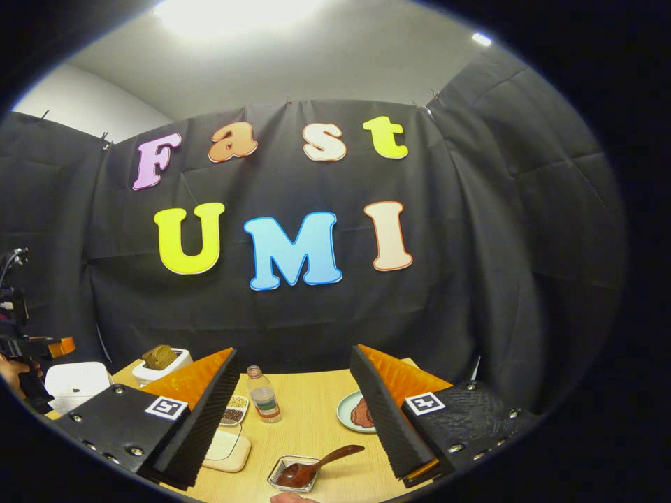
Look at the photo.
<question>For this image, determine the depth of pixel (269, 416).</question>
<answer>0.408 m.</answer>
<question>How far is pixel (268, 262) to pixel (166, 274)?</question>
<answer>0.459 m.</answer>
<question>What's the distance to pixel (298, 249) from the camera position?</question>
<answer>0.863 m.</answer>
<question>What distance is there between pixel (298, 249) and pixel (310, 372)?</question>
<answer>0.585 m.</answer>
